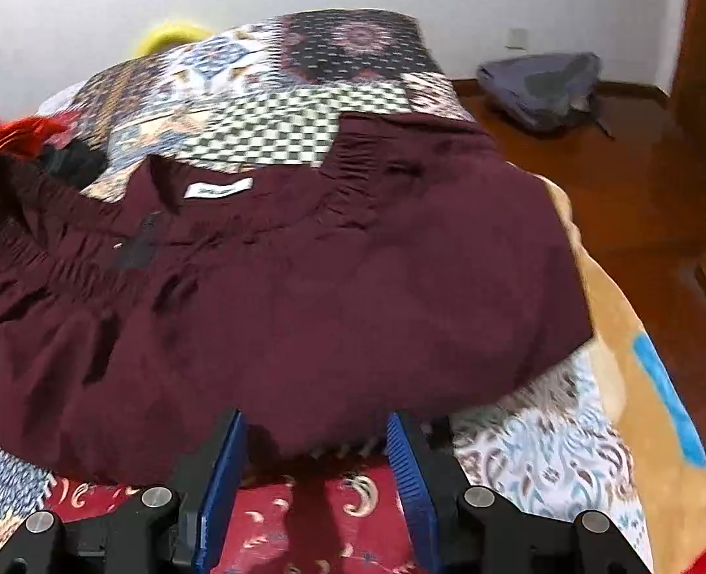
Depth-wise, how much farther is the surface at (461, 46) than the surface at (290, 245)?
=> about 1049 millimeters
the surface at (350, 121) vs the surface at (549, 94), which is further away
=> the surface at (549, 94)
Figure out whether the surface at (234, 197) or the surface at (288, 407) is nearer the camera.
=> the surface at (288, 407)
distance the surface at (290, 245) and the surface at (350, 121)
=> about 93 millimeters
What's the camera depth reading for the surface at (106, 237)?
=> about 281 millimeters
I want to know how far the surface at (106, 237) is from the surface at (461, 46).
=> about 1471 millimeters
